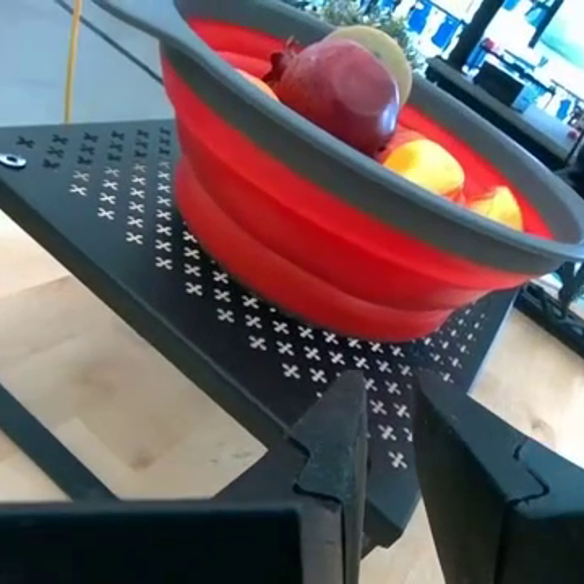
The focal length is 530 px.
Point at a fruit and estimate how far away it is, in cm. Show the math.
Position in the image: (328, 80)
Opposite edges: (284, 50), (396, 121)
Size in the image = √((396 - 284)² + (121 - 50)²) = 133 px
True size ≈ 4.9 cm
Distance = focal length × true size / size in the image = 530 × 4.9 / 133 = 19.5 cm
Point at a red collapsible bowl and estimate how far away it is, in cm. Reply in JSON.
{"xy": [357, 250], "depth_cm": 15.5}
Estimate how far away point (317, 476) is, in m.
0.06
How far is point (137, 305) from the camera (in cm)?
17.5
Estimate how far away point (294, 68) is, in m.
0.19
